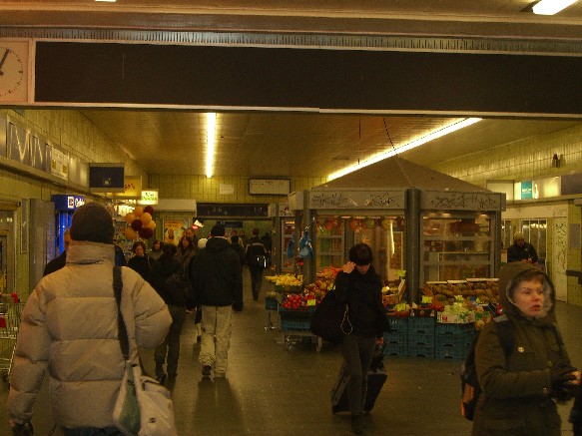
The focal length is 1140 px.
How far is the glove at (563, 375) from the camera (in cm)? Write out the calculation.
Endpoints: (552, 377), (579, 377)
Real span ≈ 11.5 cm
Apparent span = 579 − 552 = 27 px
Depth = focal length × real span ÷ apparent span = 1140 × 11.5 ÷ 27 = 485.6 cm
